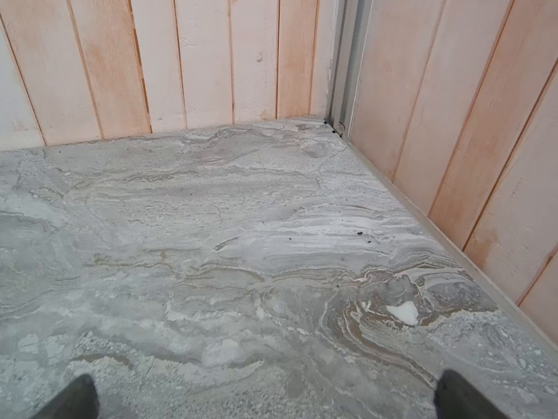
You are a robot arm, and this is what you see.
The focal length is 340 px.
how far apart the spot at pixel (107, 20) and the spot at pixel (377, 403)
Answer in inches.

~17.5 in.

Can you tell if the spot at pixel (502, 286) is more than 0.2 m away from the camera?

Yes.

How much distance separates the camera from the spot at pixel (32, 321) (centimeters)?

~22.2 cm.

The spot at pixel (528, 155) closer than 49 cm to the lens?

Yes.

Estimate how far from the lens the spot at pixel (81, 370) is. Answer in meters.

~0.201 m.

